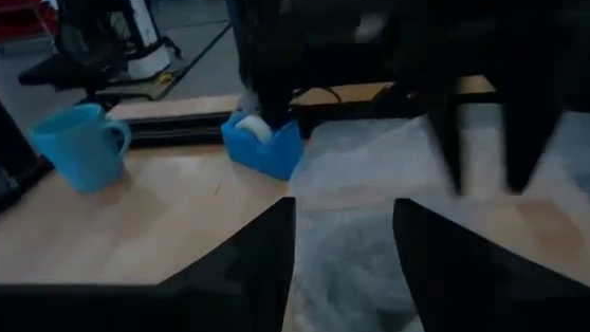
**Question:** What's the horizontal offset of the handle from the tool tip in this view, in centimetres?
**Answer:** Left 26.8 cm

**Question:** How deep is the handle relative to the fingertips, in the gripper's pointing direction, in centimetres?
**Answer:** 34.3 cm

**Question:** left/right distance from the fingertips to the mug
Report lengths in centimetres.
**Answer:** Left 31.1 cm

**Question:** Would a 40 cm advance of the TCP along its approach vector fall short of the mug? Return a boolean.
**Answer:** False

